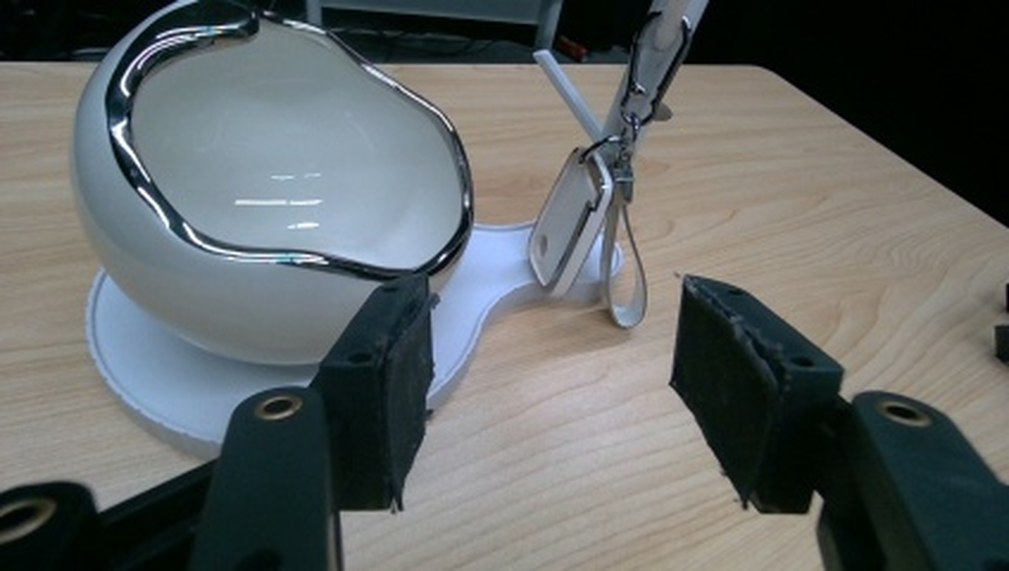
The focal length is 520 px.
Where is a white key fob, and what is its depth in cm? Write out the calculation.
Location: (572, 217)
Edge pixels: (540, 282), (602, 159)
Span in the image = sqrt((602 - 540)^2 + (282 - 159)^2) = 138 px
True span: about 6.8 cm
Depth = focal length * true span / span in the image = 520 * 6.8 / 138 = 25.6 cm
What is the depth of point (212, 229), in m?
0.21
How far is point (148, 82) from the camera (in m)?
0.15
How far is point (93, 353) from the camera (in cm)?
19.6
